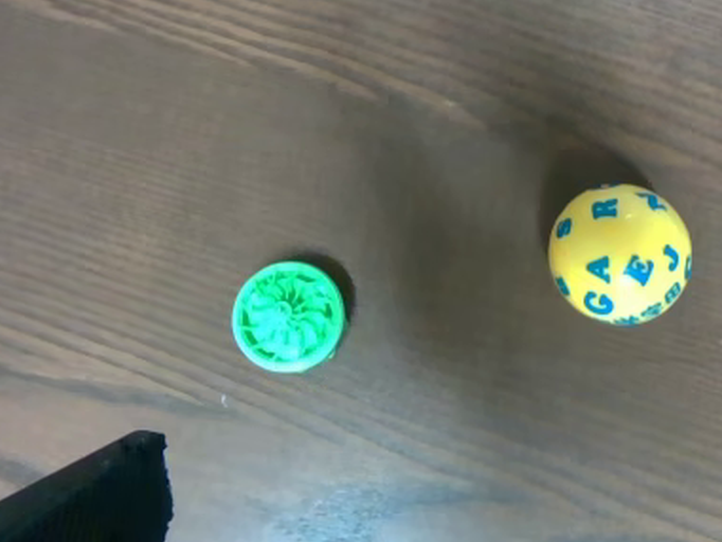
In the robot's view, is the green disc toy narrower than 7 centimetres? Reply YES or NO.

YES

Horizontally in the photo, is the path from the green disc toy to the yellow lettered ball to the right or to the left?

right

Is the yellow lettered ball less than 2.7 centimetres wide from edge to edge? Reply YES or NO.

NO

